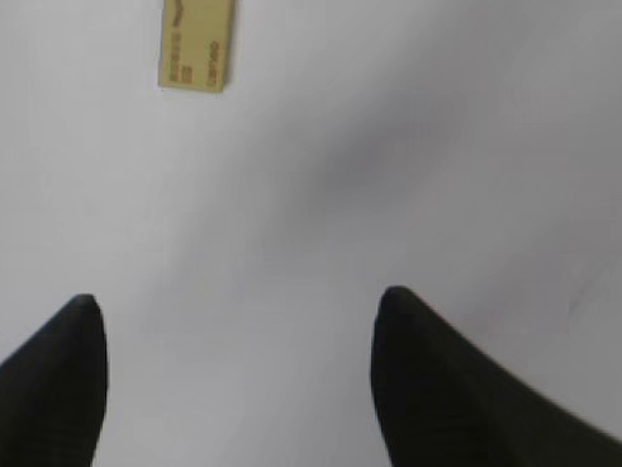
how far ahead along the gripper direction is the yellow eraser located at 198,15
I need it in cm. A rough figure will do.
about 10 centimeters

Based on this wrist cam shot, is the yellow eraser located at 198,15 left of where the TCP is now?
yep

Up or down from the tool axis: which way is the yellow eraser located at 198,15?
up

